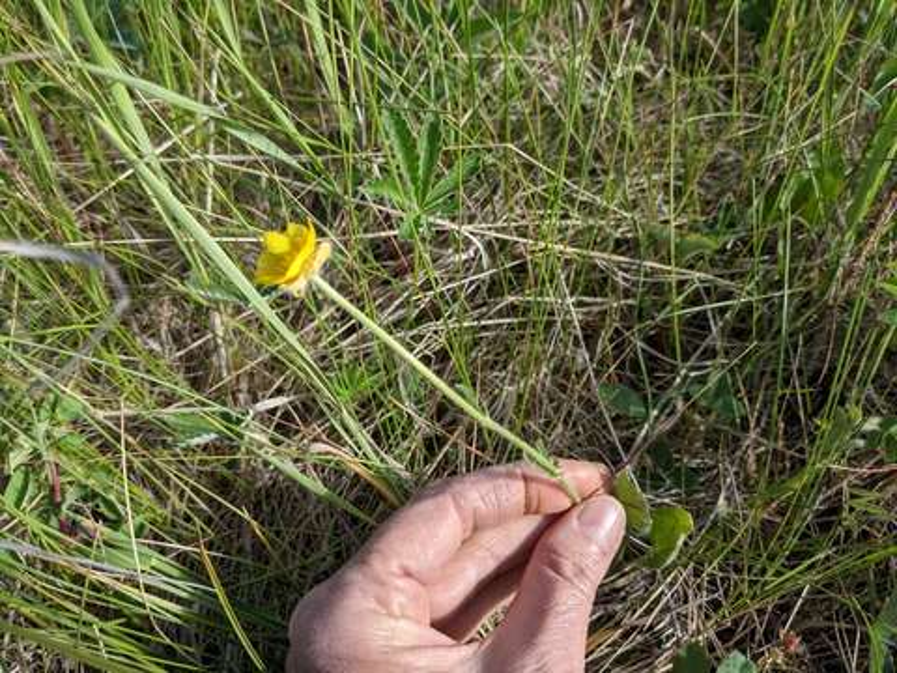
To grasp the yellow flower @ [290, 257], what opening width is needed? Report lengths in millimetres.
Approximately 21 mm
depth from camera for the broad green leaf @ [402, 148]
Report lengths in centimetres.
Approximately 54.2 cm
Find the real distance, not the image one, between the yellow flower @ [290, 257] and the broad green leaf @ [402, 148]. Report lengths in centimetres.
Approximately 12.1 cm
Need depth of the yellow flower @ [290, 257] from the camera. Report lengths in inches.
Approximately 17.0 in
